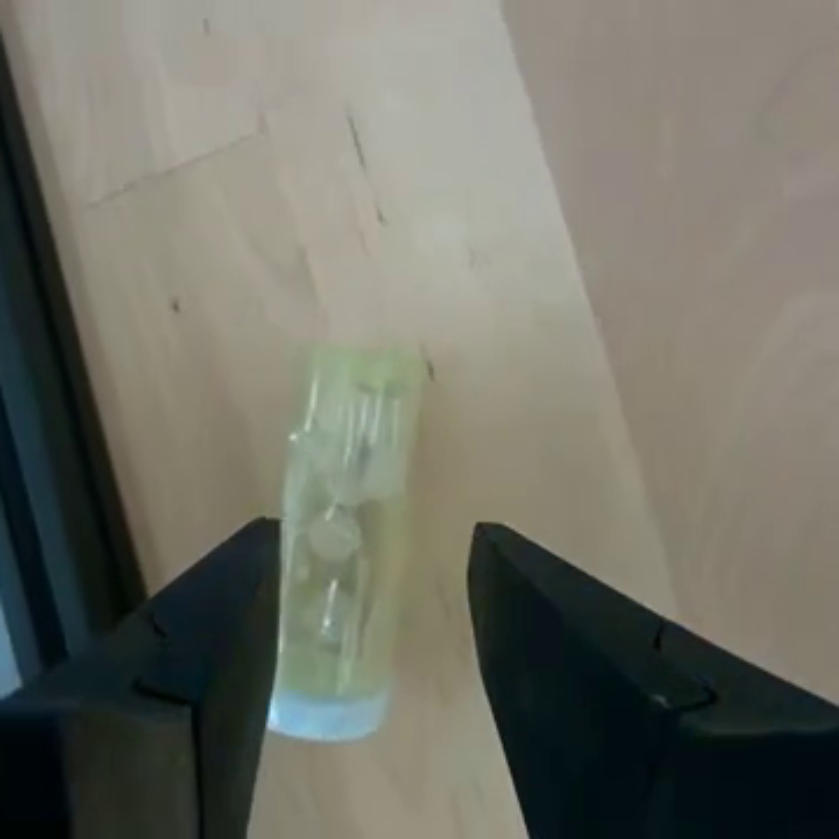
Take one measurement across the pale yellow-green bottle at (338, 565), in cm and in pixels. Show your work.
Real size ~ 7.0 cm
Edge pixels: (318, 739), (365, 350)
Apparent size = sqrt((365 - 318)**2 + (739 - 350)**2) = 392 px
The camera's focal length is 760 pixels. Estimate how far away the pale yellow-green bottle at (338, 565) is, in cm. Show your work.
Depth = focal length * real size / apparent size = 760 * 7.0 / 392 = 13.6 cm
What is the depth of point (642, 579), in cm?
12.8
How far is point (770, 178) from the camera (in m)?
0.120
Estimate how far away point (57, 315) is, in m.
0.156
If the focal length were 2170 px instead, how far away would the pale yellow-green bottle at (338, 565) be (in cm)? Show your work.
Depth = focal length * real size / apparent size = 2170 * 7.0 / 392 = 38.8 cm
